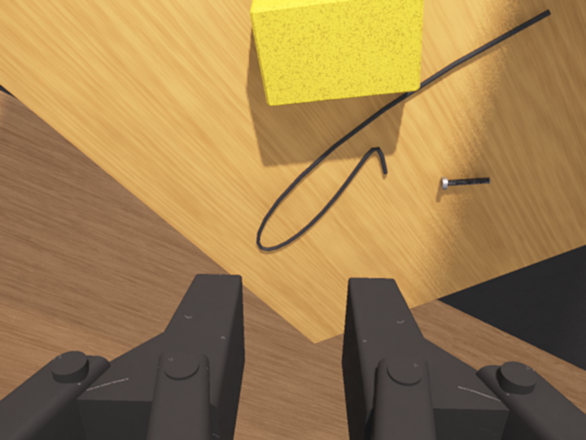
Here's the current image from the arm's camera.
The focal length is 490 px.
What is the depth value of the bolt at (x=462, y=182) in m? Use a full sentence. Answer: The z-distance from the camera to the bolt at (x=462, y=182) is 0.43 m.
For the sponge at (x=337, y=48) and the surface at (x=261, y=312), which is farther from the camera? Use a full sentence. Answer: Between the sponge at (x=337, y=48) and the surface at (x=261, y=312), the object deeper in the scene is the surface at (x=261, y=312).
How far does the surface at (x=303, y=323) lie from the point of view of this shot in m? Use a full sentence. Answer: The estimated depth of the surface at (x=303, y=323) from the camera is 0.60 m.
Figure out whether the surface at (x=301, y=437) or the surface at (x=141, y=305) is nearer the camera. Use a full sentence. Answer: When the surface at (x=141, y=305) and the surface at (x=301, y=437) are compared by distance to the camera, the closer is the surface at (x=141, y=305).
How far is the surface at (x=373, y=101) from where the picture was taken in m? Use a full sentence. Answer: By my estimate, the surface at (x=373, y=101) is 0.39 m from the camera.
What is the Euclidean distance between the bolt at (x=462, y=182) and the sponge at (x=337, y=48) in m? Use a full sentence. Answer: The actual distance between the bolt at (x=462, y=182) and the sponge at (x=337, y=48) is close to 0.18 m.
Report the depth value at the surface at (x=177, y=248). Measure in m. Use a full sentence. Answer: The scene depth at the surface at (x=177, y=248) is 1.51 m.
